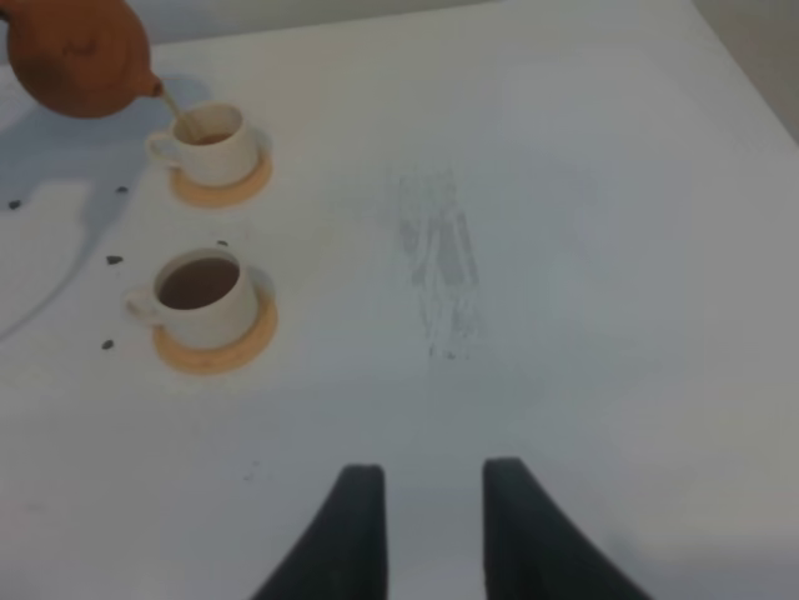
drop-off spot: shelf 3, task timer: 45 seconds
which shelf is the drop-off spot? shelf 3
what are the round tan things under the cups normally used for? protecting the table from cups
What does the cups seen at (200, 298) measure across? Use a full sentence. The width of the cups seen at (200, 298) is 5.4 centimeters.
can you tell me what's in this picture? a white table with two light-coloured cups of dark drink on round coasters, a brown pot pouring into one of them, some small dark bits scattered nearby, and two dark gripper fingers at the bottom.
